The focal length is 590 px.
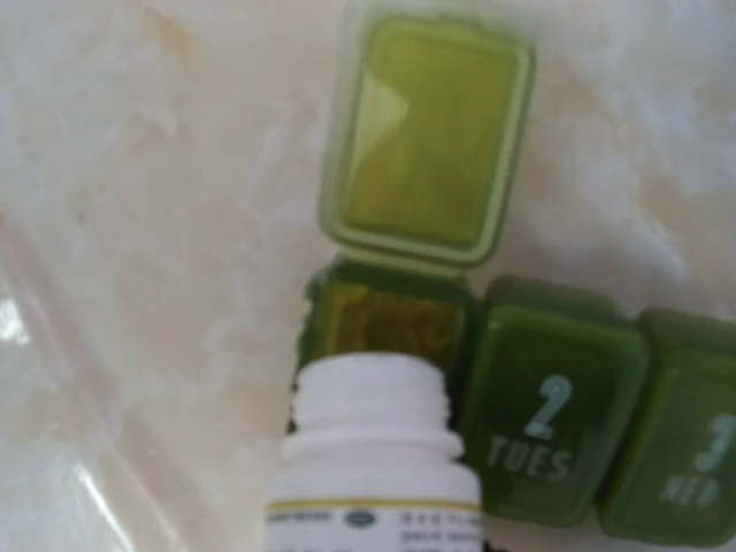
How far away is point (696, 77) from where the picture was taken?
0.12 metres

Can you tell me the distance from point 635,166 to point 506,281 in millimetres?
43

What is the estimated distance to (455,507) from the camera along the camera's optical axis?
77 mm

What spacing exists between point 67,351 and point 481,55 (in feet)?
0.36

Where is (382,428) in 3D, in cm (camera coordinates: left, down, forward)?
(-0.3, 2.2, 8.2)

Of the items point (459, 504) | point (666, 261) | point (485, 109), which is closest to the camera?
point (459, 504)

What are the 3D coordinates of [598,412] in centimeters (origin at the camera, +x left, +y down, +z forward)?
(-4.0, 2.3, 9.3)

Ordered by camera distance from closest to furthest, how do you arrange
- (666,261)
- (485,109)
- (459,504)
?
1. (459,504)
2. (485,109)
3. (666,261)

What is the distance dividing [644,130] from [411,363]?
8.0cm

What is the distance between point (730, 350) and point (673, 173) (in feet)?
0.15

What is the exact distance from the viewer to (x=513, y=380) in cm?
9.4

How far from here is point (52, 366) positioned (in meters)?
0.13

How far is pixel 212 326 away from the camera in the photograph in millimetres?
126

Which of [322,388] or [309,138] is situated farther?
[309,138]

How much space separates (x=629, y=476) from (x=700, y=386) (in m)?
0.02

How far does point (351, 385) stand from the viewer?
0.09m

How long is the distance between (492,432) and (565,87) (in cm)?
7.8

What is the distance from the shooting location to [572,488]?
0.315ft

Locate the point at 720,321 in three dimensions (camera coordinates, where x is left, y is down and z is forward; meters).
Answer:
(-0.076, 0.010, 0.113)

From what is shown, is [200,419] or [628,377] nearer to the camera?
[628,377]

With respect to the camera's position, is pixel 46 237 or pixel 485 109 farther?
pixel 46 237

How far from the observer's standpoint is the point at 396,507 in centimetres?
7.3

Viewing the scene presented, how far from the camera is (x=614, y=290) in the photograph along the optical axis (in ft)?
0.40
